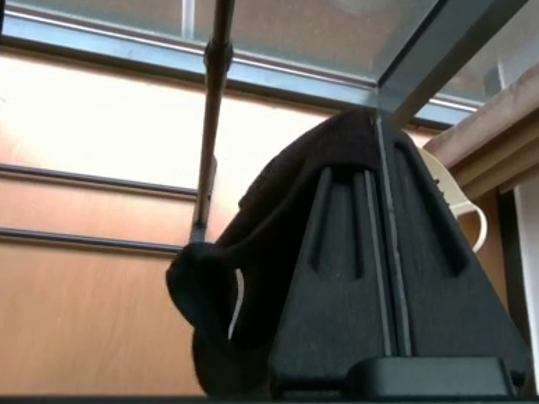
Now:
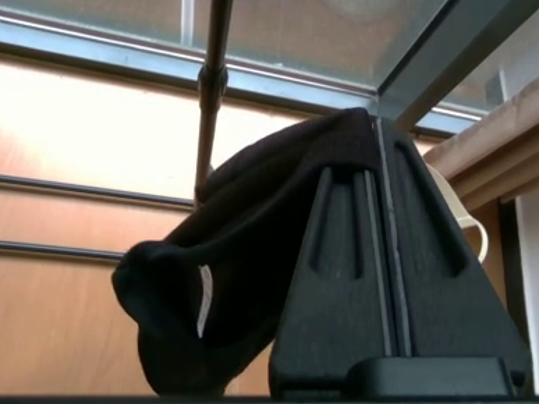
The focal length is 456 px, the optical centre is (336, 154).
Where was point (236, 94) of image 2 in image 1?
[237, 86]
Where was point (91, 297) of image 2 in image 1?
[96, 285]
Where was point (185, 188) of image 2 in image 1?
[189, 178]
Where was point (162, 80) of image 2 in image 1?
[165, 73]
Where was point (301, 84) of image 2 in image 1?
[302, 76]
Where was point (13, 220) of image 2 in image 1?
[20, 209]
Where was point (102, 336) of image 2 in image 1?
[108, 322]
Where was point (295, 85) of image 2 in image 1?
[297, 78]
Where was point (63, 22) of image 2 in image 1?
[68, 17]
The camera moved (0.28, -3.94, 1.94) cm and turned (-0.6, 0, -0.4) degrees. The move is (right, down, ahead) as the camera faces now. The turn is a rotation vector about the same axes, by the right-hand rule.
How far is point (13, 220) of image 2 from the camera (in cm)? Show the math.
In image 1: (20, 209)
Lens distortion: small
With the camera's turn undone = (20, 209) rotated by (0.6, 0, 0.4) degrees = (20, 202)
Parallax in y = 202 − 220 = -18 px
Pixels from centre = 202 − 154 = 48 px
Depth = (focal length × move down − pixels from centre × move ahead) ÷ parallax = (456 × (-3.94) − 48 × 1.94) ÷ (-18) = (-1796.64 − 93.12) ÷ (-18) = -1889.76 ÷ (-18) = 105.0 cm
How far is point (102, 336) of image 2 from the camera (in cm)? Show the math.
In image 1: (108, 322)
Lens distortion: small
With the camera's turn undone = (108, 322) rotated by (0.6, 0, 0.4) degrees = (108, 315)
Parallax in y = 315 − 336 = -21 px
Pixels from centre = 315 − 154 = 161 px
Depth = (focal length × move down − pixels from centre × move ahead) ÷ parallax = (456 × (-3.94) − 161 × 1.94) ÷ (-21) = (-1796.64 − 312.34) ÷ (-21) = -2108.98 ÷ (-21) = 100.4 cm
